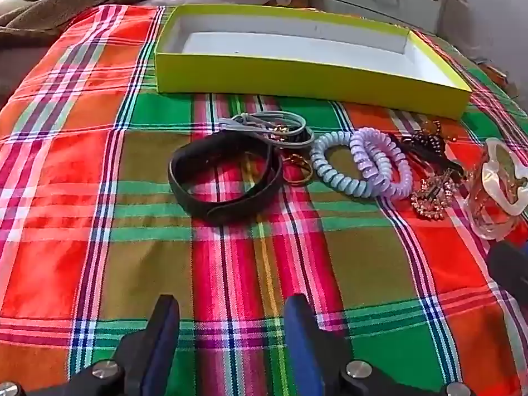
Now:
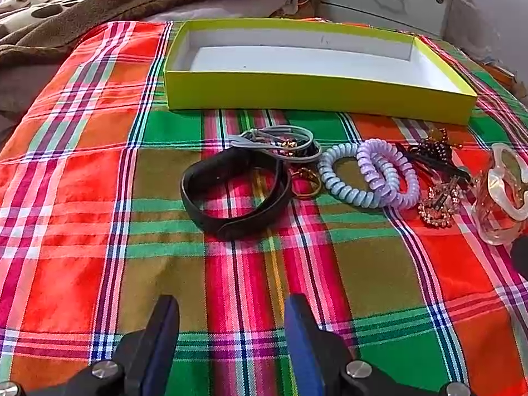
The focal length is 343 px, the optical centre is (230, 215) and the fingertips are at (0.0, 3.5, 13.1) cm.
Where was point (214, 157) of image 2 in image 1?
[203, 141]
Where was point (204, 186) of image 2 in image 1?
[192, 170]
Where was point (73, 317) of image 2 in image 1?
[53, 302]
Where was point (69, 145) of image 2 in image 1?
[55, 126]
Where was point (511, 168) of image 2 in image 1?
[504, 164]
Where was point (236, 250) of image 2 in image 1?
[224, 235]
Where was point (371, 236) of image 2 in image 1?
[363, 225]
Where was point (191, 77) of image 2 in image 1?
[182, 59]
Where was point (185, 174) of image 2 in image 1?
[173, 157]
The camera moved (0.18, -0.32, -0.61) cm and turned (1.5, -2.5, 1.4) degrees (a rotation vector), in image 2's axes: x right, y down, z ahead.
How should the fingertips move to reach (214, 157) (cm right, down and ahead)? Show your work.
Same point in image 1: (203, 141)
Lens distortion: small
With the camera's turn undone = (203, 141) rotated by (-1.5, 2.5, -1.4) degrees = (216, 151)
Disparity in y = 151 - 157 = -6 px, too small to triangulate
Estimated depth ~ 19.8 cm
Right of the camera = (x - centre x) * depth / focal length = (214 - 230) * 19.8 / 343 = -0.9 cm
Down from the camera = (y - centre y) * depth / focal length = (157 - 215) * 19.8 / 343 = -3.3 cm
Offset = (right, down, depth) - fingertips = (-0.9, -3.3, 19.8) - (0.0, 3.5, 13.1) = (-0.9, -6.8, 6.7) cm
Would closing now pinch that exact spot? no
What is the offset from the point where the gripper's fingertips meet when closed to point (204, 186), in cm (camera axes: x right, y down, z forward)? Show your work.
Same point in image 1: (192, 170)
Lens distortion: small
With the camera's turn undone = (192, 170) rotated by (-1.5, 2.5, -1.4) degrees = (206, 180)
Disparity in y = 180 - 186 = -6 px, too small to triangulate
Estimated depth ~ 19.9 cm
Right of the camera = (x - centre x) * depth / focal length = (204 - 230) * 19.9 / 343 = -1.5 cm
Down from the camera = (y - centre y) * depth / focal length = (186 - 215) * 19.9 / 343 = -1.7 cm
Offset = (right, down, depth) - fingertips = (-1.5, -1.7, 19.9) - (0.0, 3.5, 13.1) = (-1.5, -5.2, 6.8) cm
Would closing now pinch that exact spot? no
